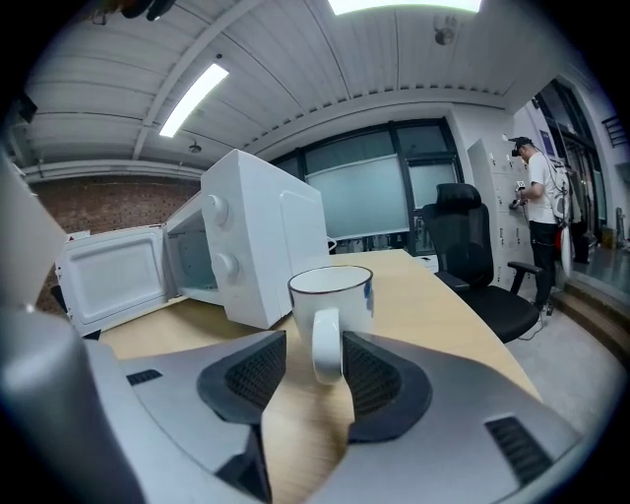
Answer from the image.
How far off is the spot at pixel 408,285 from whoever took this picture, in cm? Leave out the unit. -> 29.1
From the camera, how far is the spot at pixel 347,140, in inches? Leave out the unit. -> 86.5
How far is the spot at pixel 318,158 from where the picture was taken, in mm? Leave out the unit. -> 2469
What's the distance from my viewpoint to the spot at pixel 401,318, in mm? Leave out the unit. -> 188
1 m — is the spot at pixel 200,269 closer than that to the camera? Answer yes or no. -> Yes.
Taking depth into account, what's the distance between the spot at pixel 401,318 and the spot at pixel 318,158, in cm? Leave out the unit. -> 297.8
